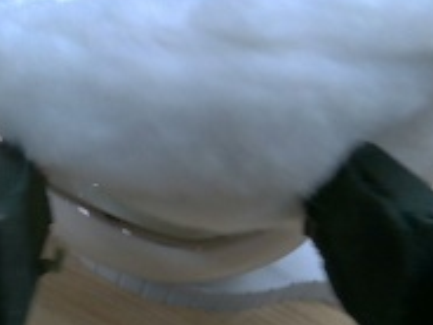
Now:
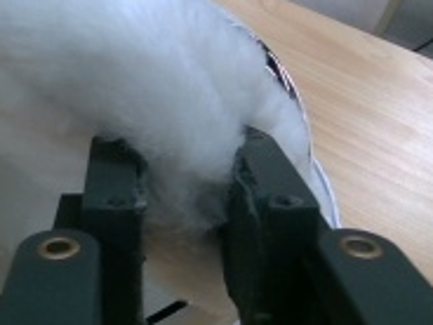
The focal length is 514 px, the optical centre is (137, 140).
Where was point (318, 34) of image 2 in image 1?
out of view
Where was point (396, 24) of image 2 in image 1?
hidden
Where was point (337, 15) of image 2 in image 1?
hidden
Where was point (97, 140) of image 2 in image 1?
moved
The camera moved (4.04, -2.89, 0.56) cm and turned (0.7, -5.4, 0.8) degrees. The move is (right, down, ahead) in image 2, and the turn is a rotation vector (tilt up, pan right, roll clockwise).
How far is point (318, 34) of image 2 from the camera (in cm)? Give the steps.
Match in image 1: out of view, so can't triangulate
Depth by eye: about 37.3 cm
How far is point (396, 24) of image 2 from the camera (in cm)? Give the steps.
Match in image 1: hidden, so can't triangulate
Depth by eye: about 152.1 cm
